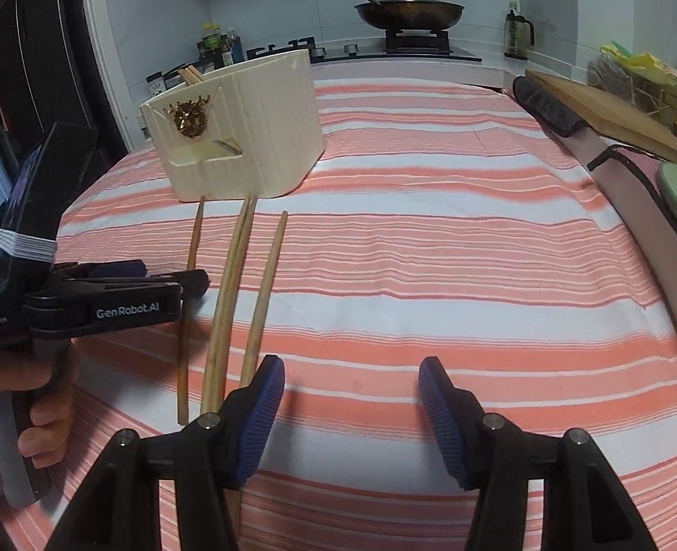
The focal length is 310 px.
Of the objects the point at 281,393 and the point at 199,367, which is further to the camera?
the point at 199,367

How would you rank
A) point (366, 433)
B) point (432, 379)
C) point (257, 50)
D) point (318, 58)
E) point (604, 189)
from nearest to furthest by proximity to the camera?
point (432, 379), point (366, 433), point (604, 189), point (318, 58), point (257, 50)

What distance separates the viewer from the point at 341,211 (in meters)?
0.24

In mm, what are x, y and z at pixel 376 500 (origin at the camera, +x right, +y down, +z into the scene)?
(15, 94, 102)

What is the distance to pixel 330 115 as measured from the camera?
1.376 feet

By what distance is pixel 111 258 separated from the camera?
258 mm

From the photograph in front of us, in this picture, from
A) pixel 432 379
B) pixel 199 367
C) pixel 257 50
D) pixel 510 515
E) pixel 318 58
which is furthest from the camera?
pixel 257 50

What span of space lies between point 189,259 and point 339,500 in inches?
7.95

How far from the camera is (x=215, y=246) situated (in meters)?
0.23

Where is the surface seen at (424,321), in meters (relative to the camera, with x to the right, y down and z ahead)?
(0.047, 0.025, 0.161)

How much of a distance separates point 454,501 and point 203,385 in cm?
13.8

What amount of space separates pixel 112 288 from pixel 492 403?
0.19 metres

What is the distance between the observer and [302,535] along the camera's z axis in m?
0.09

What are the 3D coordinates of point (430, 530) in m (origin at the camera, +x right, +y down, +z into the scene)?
(0.036, 0.104, 0.087)

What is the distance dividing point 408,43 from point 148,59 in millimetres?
833

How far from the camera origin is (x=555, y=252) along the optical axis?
0.578ft

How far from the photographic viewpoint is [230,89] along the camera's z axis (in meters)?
0.20

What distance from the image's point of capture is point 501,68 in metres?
0.48

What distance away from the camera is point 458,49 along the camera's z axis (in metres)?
0.71

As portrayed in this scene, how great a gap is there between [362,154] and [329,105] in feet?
0.74

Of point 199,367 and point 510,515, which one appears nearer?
point 510,515

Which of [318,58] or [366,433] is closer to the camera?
[366,433]

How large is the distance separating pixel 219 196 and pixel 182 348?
0.561 feet
